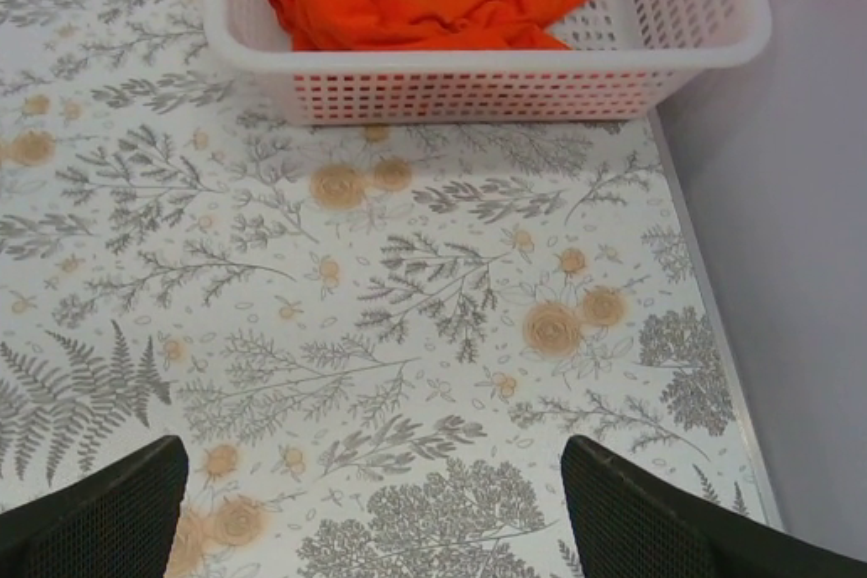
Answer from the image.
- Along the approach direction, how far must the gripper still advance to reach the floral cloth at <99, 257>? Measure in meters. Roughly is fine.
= 0.26
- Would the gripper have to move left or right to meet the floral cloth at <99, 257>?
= left
